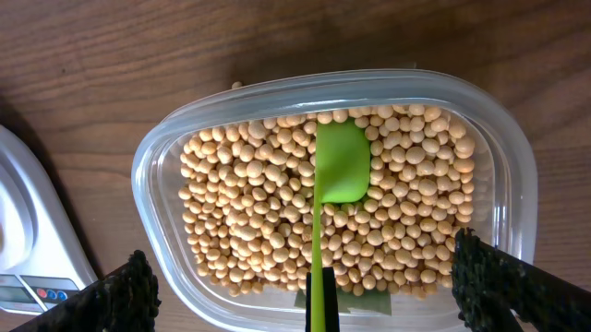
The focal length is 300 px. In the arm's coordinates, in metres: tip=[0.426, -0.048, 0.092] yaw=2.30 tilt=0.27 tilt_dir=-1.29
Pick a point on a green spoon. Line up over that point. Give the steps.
Green spoon: at (343, 157)
Spot straight below the gripper: (319, 205)
Gap right in the image ≈ 0.010 m
Gap up in the image ≈ 0.026 m
Image right, in the arm's axes = (cos(yaw), sin(yaw)) = (cos(2.30), sin(2.30)) = (-0.666, 0.746)
Image up, in the arm's axes = (-sin(yaw), cos(yaw)) = (-0.746, -0.666)
Move = gap right · image right + gap up · image up = 0.010 · (-0.666, 0.746) + 0.026 · (-0.746, -0.666) = (-0.026, -0.010) m
Goal = tip + move = (0.426, -0.048) + (-0.026, -0.010) = (0.400, -0.058) m
Distance to move = √((-0.026)² + (-0.010)²) = 0.028 m
Lined up already (within 0.02 m)? 0.028 ≥ 0.02, so no
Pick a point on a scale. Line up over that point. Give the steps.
Scale: at (46, 270)
Spot straight below the gripper: (319, 205)
Gap right in the image ≈ -0.254 m
Gap up in the image ≈ -0.115 m
Image right, in the arm's axes = (cos(yaw), sin(yaw)) = (cos(2.30), sin(2.30)) = (-0.666, 0.746)
Image up, in the arm's axes = (-sin(yaw), cos(yaw)) = (-0.746, -0.666)
Move = gap right · image right + gap up · image up = -0.254 · (-0.666, 0.746) + (-0.115) · (-0.746, -0.666) = (0.255, -0.113) m
Goal = tip + move = (0.426, -0.048) + (0.255, -0.113) = (0.681, -0.161) m
Distance to move = √(0.255² + (-0.113)²) = 0.279 m
Lined up already (within 0.02 m)? 0.279 ≥ 0.02, so no
